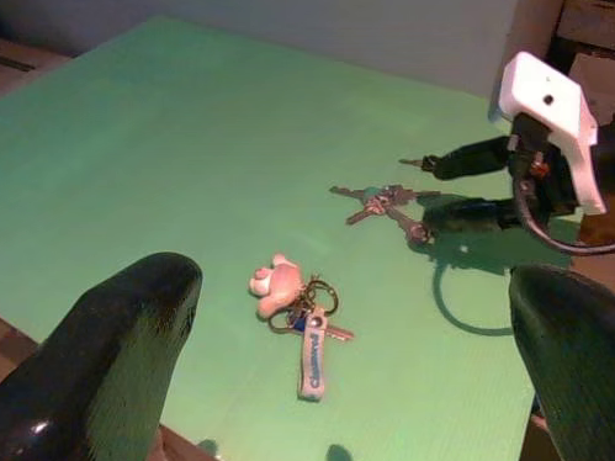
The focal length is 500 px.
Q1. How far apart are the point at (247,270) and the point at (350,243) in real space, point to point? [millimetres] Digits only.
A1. 88

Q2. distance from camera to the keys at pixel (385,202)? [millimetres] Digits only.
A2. 442

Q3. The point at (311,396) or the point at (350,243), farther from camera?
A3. point at (350,243)

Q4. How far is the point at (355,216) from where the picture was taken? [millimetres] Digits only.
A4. 432

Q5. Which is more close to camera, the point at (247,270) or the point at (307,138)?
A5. point at (247,270)

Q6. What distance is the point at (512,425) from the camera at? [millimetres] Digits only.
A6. 310

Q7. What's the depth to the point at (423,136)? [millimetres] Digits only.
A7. 516

